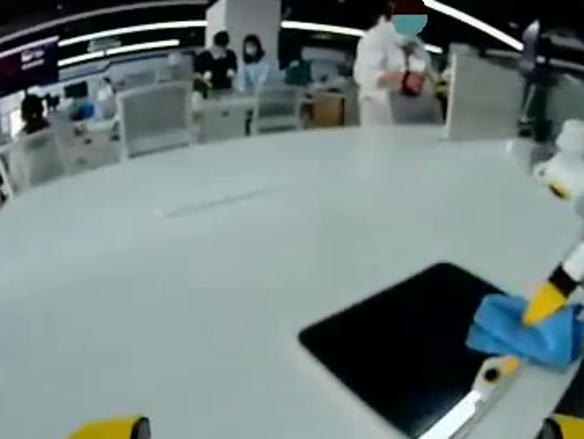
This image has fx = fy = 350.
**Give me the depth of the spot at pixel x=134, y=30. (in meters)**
I'd say 4.559 m.

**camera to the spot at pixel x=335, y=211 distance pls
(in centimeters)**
Somewhere near 58.7 cm.

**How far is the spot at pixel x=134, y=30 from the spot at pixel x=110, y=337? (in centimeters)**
It's about 584.3 cm.

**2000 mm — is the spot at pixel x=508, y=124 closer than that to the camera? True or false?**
True.

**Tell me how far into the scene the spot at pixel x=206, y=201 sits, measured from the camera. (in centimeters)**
I'd say 65.5 cm.

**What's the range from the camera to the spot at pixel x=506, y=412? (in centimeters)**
Estimated at 20.0 cm.

